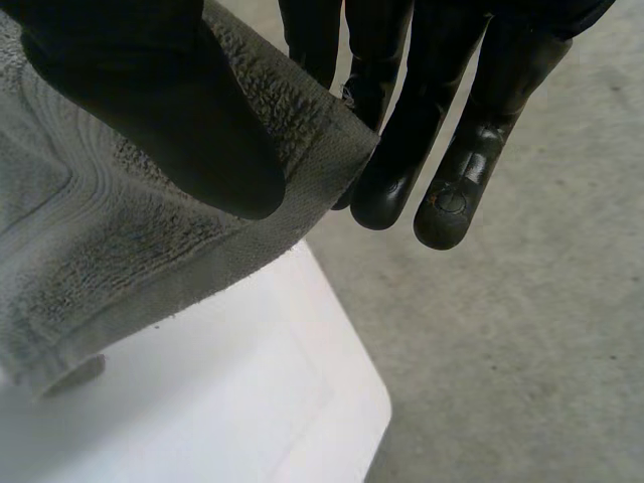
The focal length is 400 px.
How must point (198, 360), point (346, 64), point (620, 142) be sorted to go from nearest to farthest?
point (198, 360)
point (620, 142)
point (346, 64)

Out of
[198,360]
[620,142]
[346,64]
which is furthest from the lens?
[346,64]

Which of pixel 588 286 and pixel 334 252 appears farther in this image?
pixel 334 252

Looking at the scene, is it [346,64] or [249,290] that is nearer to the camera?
[249,290]

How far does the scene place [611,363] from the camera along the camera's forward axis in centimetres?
62.9

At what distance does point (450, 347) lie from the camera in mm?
735

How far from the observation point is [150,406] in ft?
1.264

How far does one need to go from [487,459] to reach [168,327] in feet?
2.136

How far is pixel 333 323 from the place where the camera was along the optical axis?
2.450 ft

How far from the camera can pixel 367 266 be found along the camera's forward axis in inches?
30.52

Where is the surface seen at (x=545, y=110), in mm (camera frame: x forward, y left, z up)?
(608, -352, 198)

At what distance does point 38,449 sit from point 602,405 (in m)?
0.771

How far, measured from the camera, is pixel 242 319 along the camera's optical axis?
549 millimetres

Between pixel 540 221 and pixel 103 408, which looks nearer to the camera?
pixel 103 408

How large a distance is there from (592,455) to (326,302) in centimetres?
51.9

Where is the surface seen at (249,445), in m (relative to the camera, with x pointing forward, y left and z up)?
(0.456, 0.080, -0.240)

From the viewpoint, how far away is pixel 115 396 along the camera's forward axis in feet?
1.193

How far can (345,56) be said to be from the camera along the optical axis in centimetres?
71.8

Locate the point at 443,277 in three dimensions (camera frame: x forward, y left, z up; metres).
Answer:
(0.718, -0.226, -0.071)

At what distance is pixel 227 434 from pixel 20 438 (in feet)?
0.662

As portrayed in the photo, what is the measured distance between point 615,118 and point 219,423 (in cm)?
67.9

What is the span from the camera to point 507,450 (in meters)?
0.721

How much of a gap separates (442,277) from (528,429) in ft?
1.014
